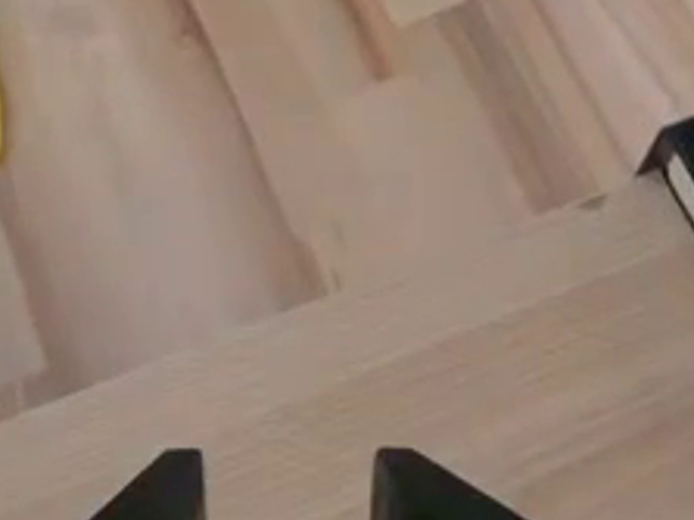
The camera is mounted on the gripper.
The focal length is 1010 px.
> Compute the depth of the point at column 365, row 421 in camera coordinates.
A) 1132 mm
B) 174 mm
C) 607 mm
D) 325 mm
D)
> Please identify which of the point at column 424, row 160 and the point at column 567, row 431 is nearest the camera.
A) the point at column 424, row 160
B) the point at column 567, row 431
B)
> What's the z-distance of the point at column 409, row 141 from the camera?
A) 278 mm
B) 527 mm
B)
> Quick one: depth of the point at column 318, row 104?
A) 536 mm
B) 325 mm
A)
